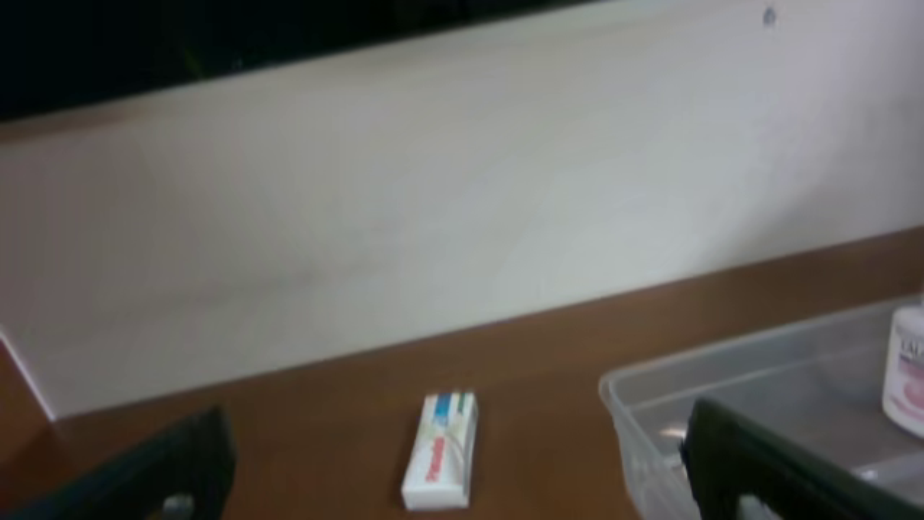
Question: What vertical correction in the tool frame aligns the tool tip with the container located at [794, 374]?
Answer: 172 mm down

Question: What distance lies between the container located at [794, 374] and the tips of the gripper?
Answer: 385 mm

